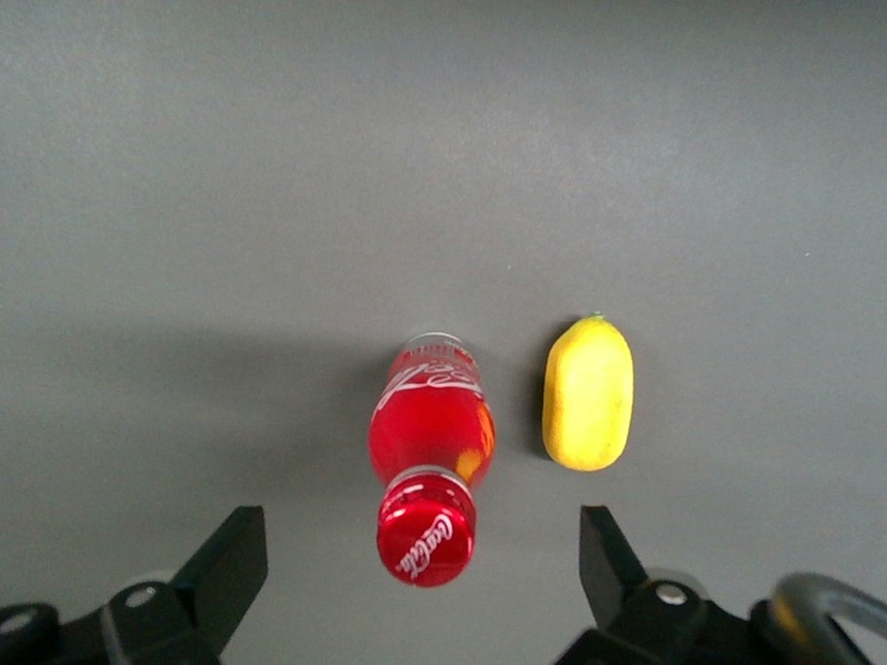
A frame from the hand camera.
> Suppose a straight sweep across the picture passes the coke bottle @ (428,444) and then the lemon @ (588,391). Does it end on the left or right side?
Right
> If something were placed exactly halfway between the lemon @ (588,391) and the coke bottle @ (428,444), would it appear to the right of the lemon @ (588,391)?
No
